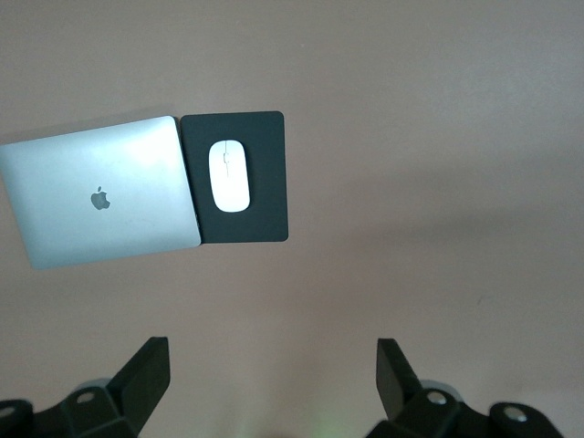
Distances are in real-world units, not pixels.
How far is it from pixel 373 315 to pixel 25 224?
614mm

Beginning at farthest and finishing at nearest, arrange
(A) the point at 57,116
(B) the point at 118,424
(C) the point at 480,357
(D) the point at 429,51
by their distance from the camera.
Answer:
(C) the point at 480,357 → (A) the point at 57,116 → (D) the point at 429,51 → (B) the point at 118,424

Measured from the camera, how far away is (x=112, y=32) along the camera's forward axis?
1.741 ft

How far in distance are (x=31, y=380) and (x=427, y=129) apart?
2.760 ft

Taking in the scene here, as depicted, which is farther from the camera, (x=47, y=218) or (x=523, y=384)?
(x=523, y=384)

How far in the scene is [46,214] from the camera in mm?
585

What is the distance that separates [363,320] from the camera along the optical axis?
0.618m

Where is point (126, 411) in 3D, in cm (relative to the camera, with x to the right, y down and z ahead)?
(-4.3, 4.8, 8.9)

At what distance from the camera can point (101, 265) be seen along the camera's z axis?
0.611 meters

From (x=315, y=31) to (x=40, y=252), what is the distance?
58.1cm

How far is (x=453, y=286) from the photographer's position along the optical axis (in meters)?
0.600

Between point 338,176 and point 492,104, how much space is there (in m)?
0.256

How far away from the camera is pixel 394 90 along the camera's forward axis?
21.10 inches

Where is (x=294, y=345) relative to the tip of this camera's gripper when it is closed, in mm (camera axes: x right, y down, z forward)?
(9, 157, 468)

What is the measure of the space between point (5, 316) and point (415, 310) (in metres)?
0.736

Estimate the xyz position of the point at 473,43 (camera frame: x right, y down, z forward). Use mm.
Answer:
(264, -266, 519)

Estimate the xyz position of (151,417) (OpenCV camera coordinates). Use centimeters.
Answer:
(-27.6, 37.5, 67.6)

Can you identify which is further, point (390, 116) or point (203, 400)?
point (203, 400)

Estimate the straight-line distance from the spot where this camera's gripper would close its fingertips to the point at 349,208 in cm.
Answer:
43.3

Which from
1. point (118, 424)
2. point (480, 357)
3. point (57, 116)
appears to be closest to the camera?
point (118, 424)

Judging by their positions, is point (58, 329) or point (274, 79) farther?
point (58, 329)

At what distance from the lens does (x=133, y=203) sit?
1.892 ft

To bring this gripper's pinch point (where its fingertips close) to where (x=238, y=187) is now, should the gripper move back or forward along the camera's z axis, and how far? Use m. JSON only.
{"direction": "forward", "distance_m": 0.403}

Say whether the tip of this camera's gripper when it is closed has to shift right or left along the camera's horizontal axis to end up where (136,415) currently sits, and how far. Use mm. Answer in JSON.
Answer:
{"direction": "left", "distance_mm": 46}

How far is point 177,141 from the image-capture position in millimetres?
550

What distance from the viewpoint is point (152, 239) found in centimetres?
59.1

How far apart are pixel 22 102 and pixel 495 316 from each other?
85.9cm
